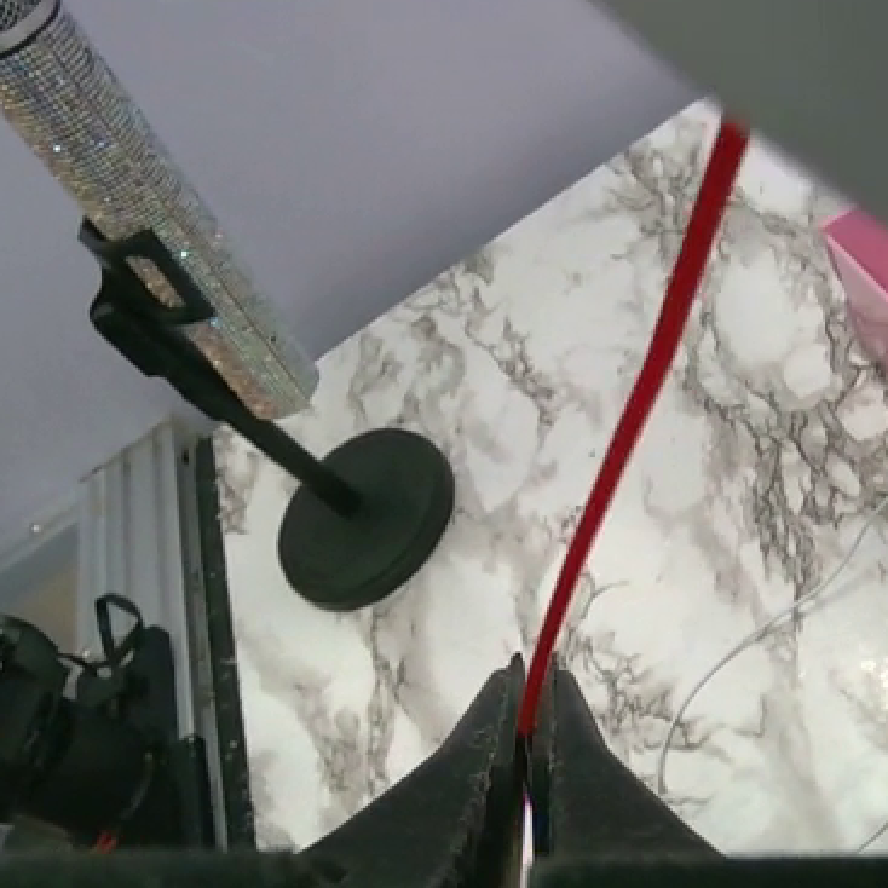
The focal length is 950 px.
the glitter-headed microphone near x=15, y=37 lateral offset = left 169 mm
camera depth of the glitter-headed microphone near x=15, y=37 = 298 mm
